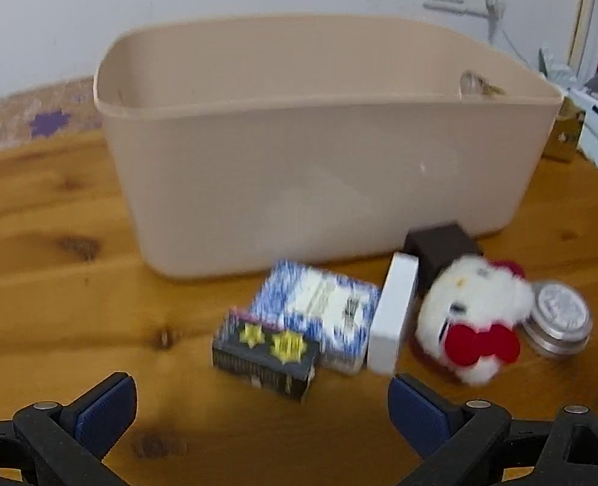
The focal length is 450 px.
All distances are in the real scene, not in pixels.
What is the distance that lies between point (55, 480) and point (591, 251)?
0.396 m

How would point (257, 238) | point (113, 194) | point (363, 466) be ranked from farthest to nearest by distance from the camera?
point (113, 194)
point (257, 238)
point (363, 466)

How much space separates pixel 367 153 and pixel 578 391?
7.42 inches

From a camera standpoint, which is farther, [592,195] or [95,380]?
[592,195]

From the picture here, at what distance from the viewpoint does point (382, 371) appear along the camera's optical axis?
230mm

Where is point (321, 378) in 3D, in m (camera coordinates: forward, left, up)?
(0.227, -0.013, -0.070)

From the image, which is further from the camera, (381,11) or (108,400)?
(381,11)

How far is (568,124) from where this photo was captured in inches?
16.15

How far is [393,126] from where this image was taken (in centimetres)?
21.8

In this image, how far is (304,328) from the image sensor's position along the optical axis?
0.224 meters

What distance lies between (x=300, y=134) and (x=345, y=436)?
14.5 centimetres

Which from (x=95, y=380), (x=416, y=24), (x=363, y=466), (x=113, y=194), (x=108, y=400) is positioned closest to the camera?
(x=108, y=400)

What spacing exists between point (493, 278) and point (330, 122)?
11.6 cm

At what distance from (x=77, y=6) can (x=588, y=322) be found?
672 mm

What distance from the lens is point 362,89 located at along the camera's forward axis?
1.369 feet

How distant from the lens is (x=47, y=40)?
0.523 meters

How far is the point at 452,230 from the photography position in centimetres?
27.9

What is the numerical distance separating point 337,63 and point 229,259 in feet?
0.778

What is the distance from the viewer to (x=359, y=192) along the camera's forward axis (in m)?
0.244

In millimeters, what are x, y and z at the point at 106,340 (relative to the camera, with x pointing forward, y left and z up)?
(236, 109, -55)

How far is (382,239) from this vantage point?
0.277 meters

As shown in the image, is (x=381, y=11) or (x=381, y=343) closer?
(x=381, y=343)

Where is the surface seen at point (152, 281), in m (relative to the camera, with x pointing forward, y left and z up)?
(0.275, 0.092, -0.024)
